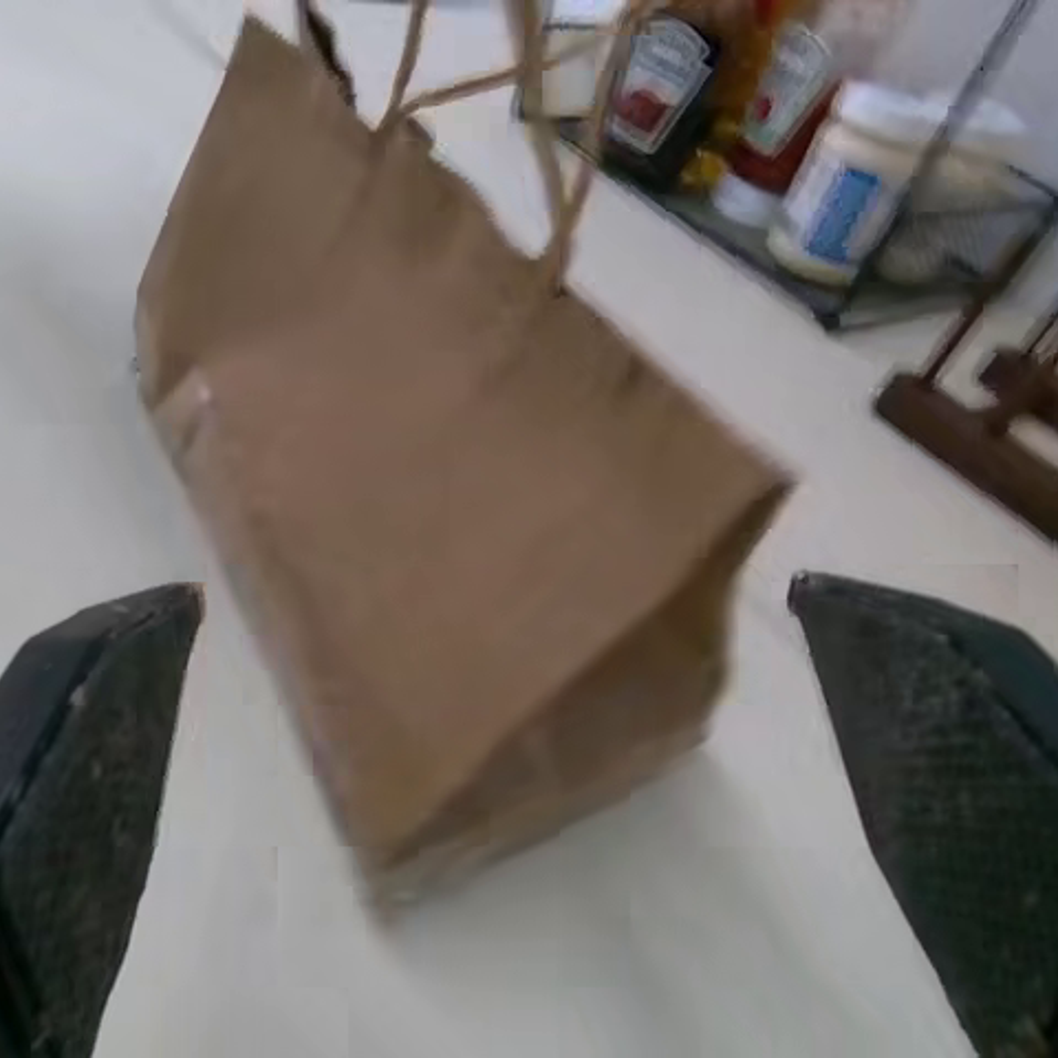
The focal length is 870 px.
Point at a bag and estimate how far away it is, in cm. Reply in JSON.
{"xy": [441, 552], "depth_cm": 17.3}
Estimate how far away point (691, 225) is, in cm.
53.4
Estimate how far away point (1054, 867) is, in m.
0.062
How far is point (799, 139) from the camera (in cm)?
52.4
